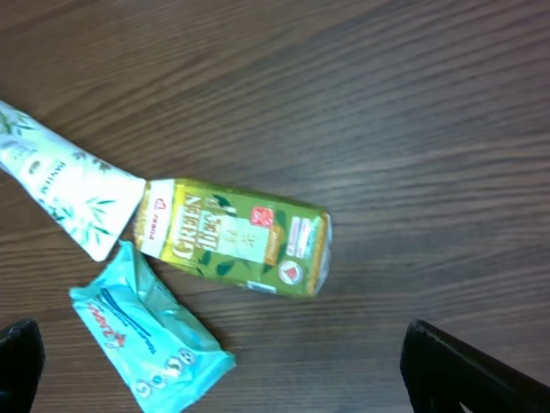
Tell me which way, left or right, the TCP should go for the teal wipes packet. Use a full sentence. To reach the teal wipes packet, the hand has to go left.
Looking at the image, is the white toothpaste tube situated on the gripper's left or right? Use a full sentence. Relative to the end effector, the white toothpaste tube falls on the left.
left/right distance from the fingertips to the green tea carton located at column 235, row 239
In cm, please. Use a full sentence. The side offset from the fingertips to the green tea carton works out to 0.9 cm to the right.
